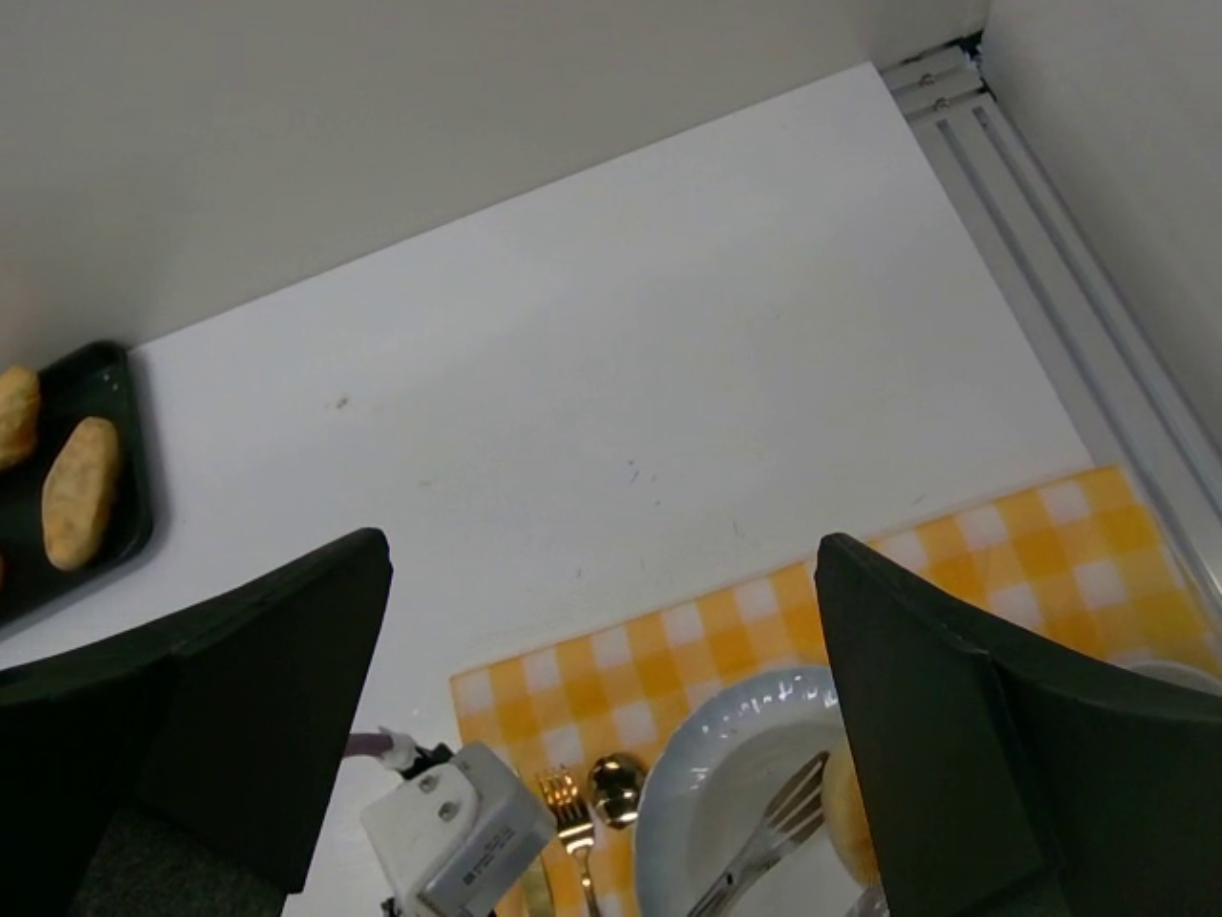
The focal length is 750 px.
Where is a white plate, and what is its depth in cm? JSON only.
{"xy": [715, 778], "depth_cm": 44.3}
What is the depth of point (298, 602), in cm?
11.3
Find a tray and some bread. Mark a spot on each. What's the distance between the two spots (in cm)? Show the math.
Tray: at (86, 383), depth ≈ 72.1 cm
Bread: at (79, 488), depth ≈ 63.2 cm
Gap in the image plane ≈ 11.4 cm
Depth gap = 72.1 - 63.2 = 8.9 cm
Distance = √(gap in the image plane² + depth gap²) = √(11.4² + 8.9²) = 14.5 cm
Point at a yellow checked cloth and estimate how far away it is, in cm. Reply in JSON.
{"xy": [1066, 558], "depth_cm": 44.8}
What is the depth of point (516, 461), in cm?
58.3
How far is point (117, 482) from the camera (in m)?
0.65
